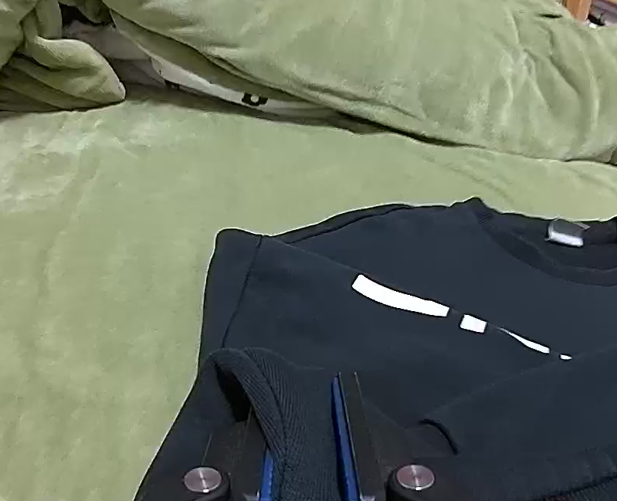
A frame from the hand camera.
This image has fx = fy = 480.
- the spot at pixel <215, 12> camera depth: 436mm
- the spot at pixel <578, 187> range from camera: 450mm
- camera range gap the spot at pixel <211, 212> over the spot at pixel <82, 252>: 50mm
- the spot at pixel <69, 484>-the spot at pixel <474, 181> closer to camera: the spot at pixel <69, 484>
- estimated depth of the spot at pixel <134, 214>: 338mm
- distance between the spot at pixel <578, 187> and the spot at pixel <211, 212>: 378mm
